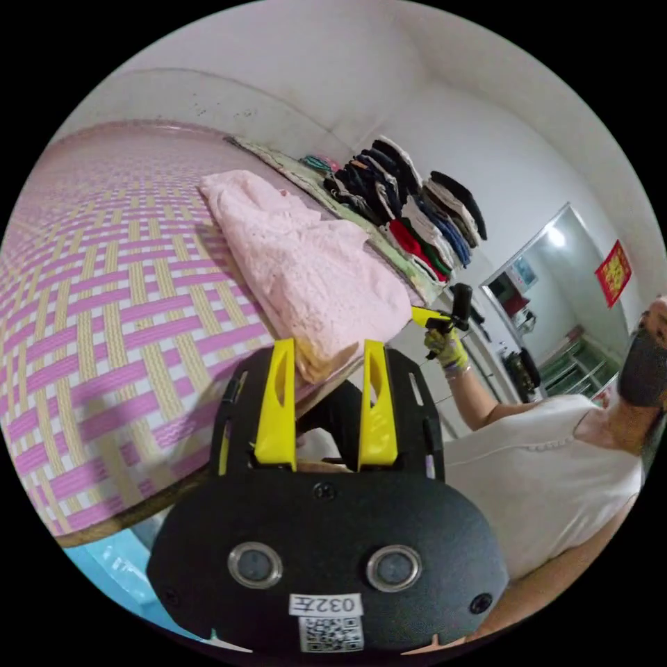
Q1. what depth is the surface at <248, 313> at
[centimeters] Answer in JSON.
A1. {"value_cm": 17.8}

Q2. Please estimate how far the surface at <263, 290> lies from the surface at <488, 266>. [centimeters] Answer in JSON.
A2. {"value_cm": 176.7}

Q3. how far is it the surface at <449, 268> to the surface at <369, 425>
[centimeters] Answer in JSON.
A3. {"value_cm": 91.2}

